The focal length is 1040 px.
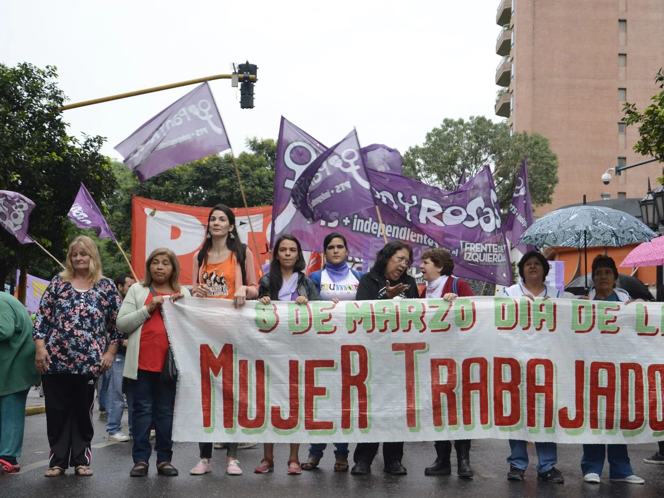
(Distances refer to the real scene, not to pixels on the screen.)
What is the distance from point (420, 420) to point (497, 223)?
636cm

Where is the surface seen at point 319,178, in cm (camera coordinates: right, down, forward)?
(-14, -82, 1213)

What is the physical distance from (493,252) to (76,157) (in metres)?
10.7

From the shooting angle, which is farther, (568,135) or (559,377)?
(568,135)

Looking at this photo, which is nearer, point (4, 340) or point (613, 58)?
point (4, 340)

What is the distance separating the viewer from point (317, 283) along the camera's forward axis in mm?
8840

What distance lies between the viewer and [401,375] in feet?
27.6

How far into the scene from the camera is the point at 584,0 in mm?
64191

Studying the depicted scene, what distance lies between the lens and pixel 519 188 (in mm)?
15818

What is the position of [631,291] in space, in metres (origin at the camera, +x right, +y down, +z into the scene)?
(2.89, 0.41, 9.88)

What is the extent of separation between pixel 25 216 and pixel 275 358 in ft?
30.2

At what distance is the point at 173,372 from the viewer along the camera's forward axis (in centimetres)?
819

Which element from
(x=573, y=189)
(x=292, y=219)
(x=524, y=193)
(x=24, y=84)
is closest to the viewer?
(x=292, y=219)

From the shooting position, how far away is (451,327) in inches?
333

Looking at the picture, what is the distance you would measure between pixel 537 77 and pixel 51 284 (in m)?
58.3

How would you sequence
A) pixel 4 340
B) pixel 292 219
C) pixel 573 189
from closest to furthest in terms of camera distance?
pixel 4 340 → pixel 292 219 → pixel 573 189

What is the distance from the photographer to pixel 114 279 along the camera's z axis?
42.8ft

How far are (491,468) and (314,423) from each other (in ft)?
6.04

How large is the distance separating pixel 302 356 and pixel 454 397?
1.28m

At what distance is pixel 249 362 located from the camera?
848 cm

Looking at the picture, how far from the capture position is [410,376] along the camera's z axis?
8409 millimetres

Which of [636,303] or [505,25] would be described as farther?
[505,25]

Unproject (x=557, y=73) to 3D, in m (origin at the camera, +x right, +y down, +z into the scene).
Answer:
(13.88, -10.79, 63.54)
